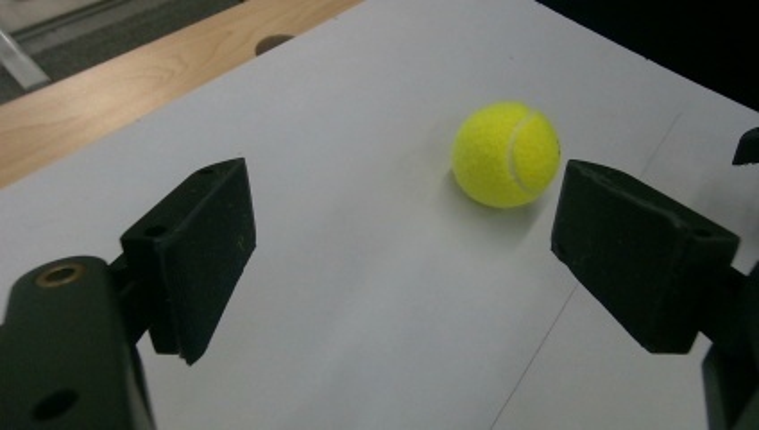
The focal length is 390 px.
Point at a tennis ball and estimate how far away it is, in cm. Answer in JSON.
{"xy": [507, 149], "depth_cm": 22.2}
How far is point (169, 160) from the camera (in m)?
0.260
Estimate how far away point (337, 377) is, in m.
0.198
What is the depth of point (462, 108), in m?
0.321
